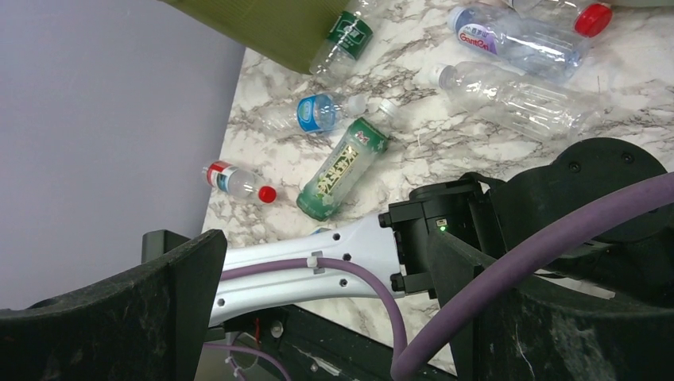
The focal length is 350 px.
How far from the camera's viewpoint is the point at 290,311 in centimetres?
61.2

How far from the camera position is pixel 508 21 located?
424mm

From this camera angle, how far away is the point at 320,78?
2.128ft

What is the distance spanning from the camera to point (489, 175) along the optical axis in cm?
44.8

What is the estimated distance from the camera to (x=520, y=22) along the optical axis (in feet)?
1.374

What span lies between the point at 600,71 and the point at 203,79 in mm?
799

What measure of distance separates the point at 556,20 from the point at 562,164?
35.9 cm

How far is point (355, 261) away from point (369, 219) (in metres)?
0.032

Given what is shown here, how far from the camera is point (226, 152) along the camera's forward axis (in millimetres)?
837

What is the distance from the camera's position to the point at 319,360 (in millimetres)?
551

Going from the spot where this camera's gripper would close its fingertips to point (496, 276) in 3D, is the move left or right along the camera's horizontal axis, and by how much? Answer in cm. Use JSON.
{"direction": "right", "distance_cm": 4.6}

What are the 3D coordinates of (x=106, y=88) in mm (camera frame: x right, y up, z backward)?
(-475, 213, -696)

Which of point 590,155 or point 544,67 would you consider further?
point 544,67

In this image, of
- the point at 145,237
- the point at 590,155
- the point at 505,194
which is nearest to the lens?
the point at 590,155

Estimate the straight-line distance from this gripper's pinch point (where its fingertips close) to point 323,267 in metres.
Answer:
0.104

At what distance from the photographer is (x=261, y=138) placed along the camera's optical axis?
0.763 m

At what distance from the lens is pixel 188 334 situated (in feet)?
0.370

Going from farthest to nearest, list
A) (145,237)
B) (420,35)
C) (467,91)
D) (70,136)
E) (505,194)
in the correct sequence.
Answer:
(70,136)
(420,35)
(467,91)
(145,237)
(505,194)

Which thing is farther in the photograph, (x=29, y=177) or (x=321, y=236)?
(x=29, y=177)

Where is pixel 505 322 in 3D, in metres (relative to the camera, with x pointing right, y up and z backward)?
(0.039, -0.031, -0.082)

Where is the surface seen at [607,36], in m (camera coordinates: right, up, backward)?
(0.311, 0.182, -0.395)

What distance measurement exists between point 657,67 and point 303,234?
1.733 ft

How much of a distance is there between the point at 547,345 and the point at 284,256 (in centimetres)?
20.9

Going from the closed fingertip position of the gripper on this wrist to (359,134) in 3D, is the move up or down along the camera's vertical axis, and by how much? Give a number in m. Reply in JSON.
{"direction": "up", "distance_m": 0.105}

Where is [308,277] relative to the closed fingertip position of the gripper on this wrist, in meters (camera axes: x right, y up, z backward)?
(-0.016, -0.043, -0.102)

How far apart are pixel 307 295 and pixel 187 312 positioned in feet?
0.478

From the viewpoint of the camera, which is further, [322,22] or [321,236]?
[322,22]
